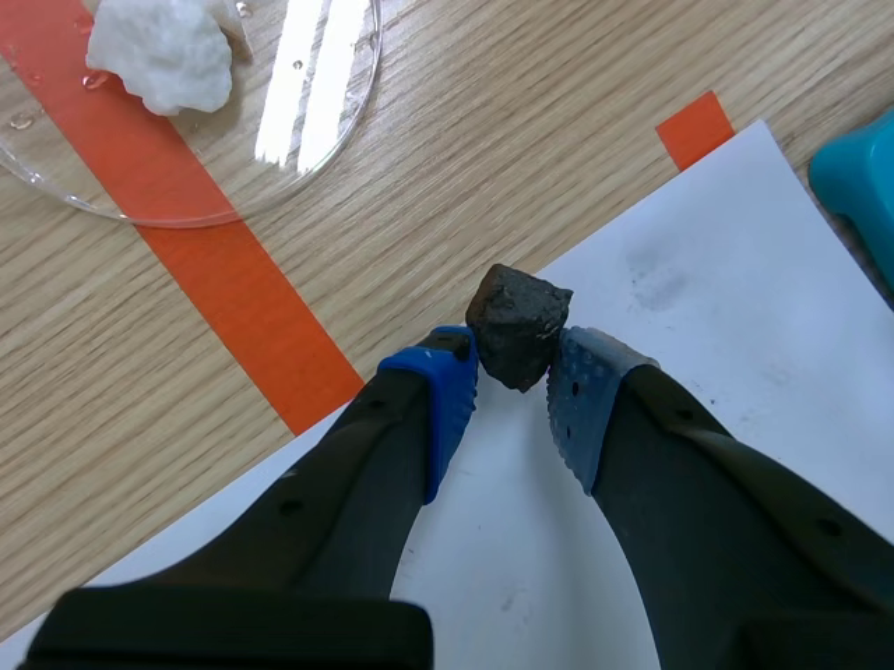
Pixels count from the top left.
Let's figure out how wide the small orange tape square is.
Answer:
13 mm.
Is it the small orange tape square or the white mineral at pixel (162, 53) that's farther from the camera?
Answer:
The small orange tape square.
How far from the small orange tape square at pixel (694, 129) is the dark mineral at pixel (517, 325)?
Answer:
70 mm.
